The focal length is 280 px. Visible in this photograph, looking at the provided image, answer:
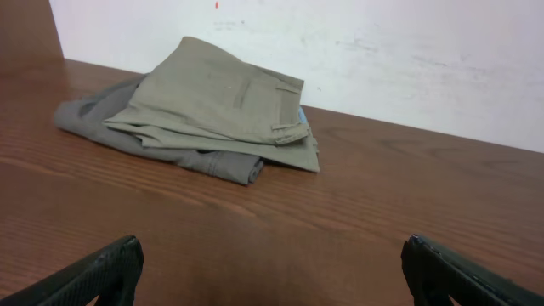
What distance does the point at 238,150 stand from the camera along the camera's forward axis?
0.366m

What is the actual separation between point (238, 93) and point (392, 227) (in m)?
0.308

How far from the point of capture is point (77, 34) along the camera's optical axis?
0.575m

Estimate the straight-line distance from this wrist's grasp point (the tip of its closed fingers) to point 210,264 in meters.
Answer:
0.187

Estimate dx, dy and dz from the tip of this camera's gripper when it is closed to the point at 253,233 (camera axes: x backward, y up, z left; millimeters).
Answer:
(-202, -52, 21)

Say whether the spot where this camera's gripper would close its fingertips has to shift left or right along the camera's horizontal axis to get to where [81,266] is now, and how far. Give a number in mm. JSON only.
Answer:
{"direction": "left", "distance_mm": 47}

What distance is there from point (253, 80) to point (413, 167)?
328 millimetres

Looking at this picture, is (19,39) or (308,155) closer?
(308,155)

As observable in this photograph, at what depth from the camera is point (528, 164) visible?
0.542 metres

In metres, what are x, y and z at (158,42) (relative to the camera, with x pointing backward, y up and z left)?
(-0.564, 0.230, 0.237)

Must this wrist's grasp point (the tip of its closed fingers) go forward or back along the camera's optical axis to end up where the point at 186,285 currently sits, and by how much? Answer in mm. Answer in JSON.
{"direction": "forward", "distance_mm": 143}

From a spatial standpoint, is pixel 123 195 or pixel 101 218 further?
pixel 123 195

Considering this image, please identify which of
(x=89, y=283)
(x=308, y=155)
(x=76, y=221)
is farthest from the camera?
(x=308, y=155)

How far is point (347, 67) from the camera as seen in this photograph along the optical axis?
1.799 feet

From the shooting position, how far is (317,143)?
1.565 ft

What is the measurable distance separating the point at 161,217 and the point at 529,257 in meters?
0.434

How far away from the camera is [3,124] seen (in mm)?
385

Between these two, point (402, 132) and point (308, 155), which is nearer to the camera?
point (308, 155)

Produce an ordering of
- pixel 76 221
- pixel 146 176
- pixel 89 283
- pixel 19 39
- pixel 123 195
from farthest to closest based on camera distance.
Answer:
pixel 19 39, pixel 146 176, pixel 123 195, pixel 76 221, pixel 89 283

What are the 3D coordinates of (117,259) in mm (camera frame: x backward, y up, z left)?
(-79, -31, 45)

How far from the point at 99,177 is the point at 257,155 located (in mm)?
194

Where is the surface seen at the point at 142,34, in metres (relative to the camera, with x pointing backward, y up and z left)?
(-0.559, 0.244, 0.269)

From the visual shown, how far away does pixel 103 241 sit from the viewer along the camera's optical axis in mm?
259

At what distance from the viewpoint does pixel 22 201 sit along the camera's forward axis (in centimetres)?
28.2

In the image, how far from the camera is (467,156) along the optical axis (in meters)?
0.524

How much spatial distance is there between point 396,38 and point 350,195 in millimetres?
327

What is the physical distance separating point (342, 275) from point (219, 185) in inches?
6.97
